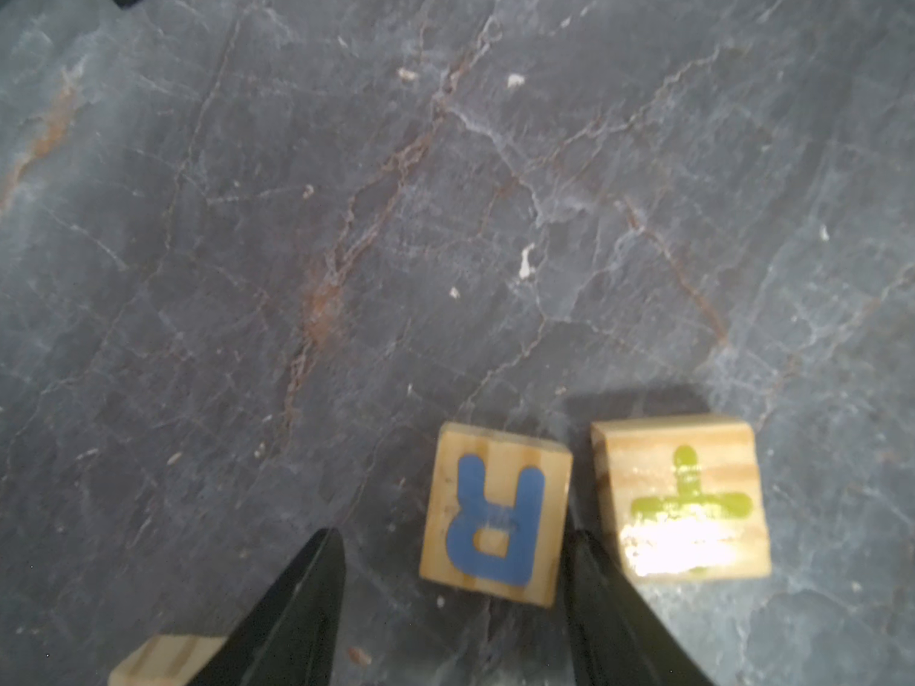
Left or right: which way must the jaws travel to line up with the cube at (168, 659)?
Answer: Left.
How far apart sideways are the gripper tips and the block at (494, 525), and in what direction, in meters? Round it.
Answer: Right 0.01 m.
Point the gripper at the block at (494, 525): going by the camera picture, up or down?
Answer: Up.
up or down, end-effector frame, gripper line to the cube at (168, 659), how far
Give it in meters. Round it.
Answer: Down 0.02 m.
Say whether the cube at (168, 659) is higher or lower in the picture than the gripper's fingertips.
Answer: Lower.
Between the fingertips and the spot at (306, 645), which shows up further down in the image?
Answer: The spot at (306, 645).
